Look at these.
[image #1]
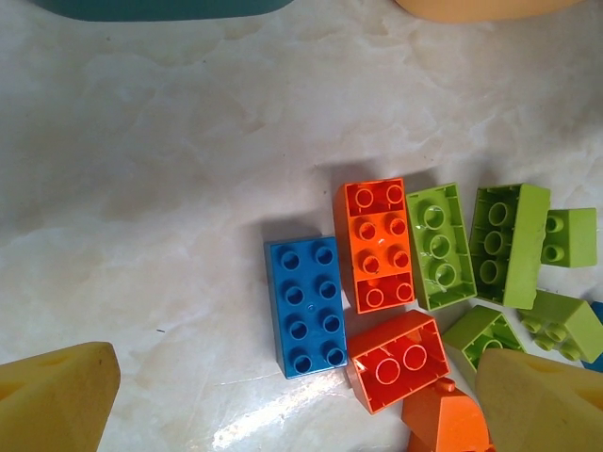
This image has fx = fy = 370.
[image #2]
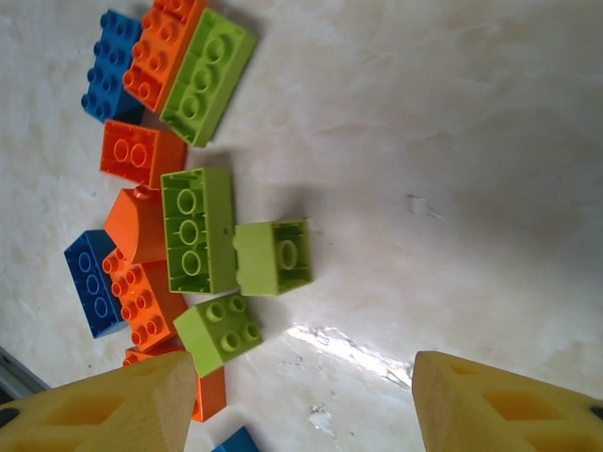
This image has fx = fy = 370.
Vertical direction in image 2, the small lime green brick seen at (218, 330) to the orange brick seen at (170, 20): up.
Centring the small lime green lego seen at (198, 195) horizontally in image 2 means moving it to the right.
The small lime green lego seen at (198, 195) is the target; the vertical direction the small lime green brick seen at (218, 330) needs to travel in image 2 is up.
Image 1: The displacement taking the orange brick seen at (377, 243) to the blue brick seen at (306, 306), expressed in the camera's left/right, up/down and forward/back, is 3.5 centimetres to the left, 2.9 centimetres down and 0.8 centimetres back.
